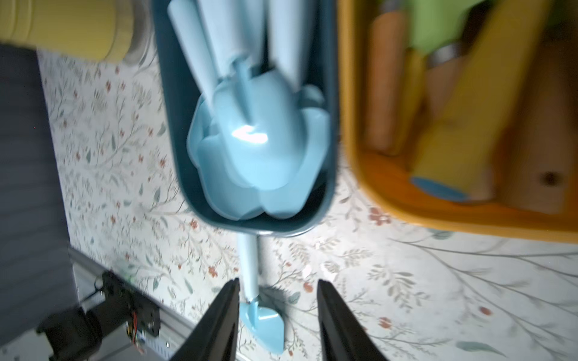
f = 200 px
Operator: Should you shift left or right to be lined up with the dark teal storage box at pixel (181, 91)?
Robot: Left, as far as I can tell.
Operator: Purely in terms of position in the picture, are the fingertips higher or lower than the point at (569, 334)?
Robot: The fingertips are higher in the picture.
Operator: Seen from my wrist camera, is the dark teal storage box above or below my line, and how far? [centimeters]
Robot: You need 6.9cm up.
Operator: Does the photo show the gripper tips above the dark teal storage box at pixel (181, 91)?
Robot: No.
